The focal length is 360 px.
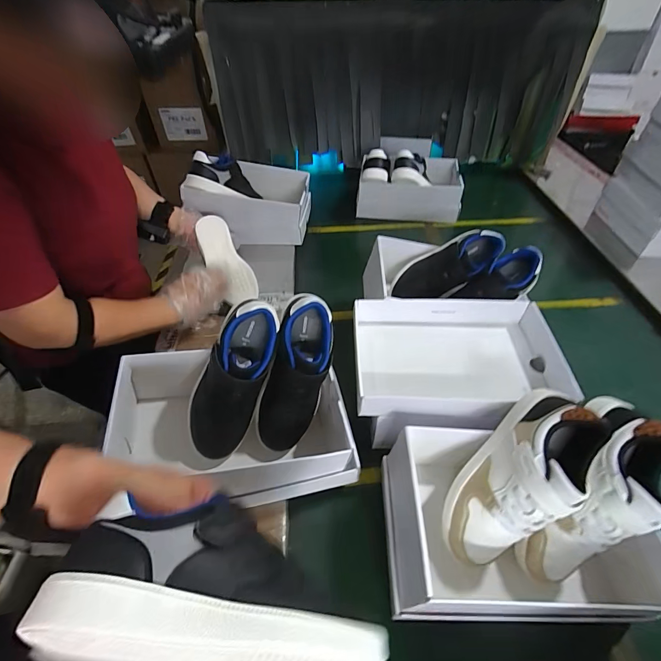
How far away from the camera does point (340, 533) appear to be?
1.737 ft

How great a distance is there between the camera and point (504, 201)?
1.190 meters

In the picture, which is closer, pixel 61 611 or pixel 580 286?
pixel 61 611

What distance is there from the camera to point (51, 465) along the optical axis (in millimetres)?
295

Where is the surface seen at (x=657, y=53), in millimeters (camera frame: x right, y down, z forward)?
(1746, -1477, 1930)

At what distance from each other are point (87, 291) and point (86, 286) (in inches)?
0.40

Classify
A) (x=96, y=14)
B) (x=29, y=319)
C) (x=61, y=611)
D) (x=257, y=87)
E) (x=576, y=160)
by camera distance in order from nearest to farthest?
1. (x=61, y=611)
2. (x=96, y=14)
3. (x=29, y=319)
4. (x=257, y=87)
5. (x=576, y=160)

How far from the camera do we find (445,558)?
1.527ft

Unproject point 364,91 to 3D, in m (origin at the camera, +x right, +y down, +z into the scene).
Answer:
(0.104, -0.737, 1.119)

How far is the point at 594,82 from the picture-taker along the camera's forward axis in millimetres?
1914

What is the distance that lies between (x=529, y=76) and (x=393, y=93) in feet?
1.377

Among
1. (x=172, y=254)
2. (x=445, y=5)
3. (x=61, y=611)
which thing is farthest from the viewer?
(x=445, y=5)

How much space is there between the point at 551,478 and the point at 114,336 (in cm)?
63.0

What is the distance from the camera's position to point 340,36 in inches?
38.77

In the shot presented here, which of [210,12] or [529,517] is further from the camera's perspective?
[210,12]

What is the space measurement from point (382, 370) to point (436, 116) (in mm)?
1013

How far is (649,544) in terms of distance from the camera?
464 mm

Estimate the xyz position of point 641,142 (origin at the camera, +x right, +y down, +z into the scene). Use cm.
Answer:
(80.4, -48.5, 93.6)

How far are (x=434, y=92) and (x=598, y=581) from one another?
125.6 centimetres

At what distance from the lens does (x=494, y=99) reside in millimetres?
1152

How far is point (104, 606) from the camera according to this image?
0.662 ft

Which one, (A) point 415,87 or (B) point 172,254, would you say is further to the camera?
(A) point 415,87

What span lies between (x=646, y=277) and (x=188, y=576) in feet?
3.966
